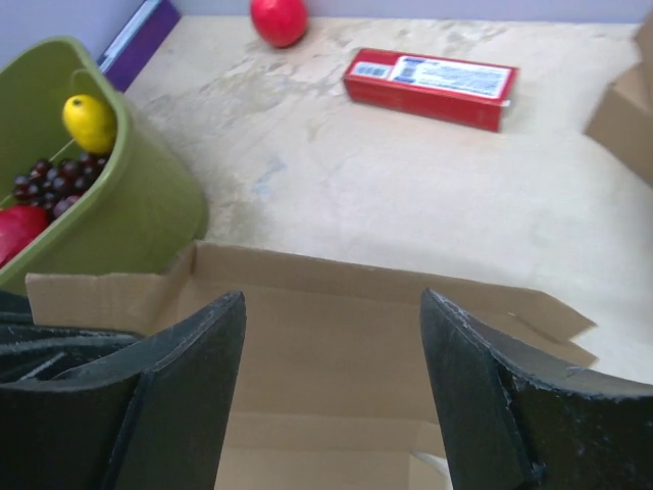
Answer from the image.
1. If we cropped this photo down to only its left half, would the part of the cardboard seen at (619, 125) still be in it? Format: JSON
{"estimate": "no"}
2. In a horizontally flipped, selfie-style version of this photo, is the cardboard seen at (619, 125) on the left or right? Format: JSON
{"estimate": "left"}
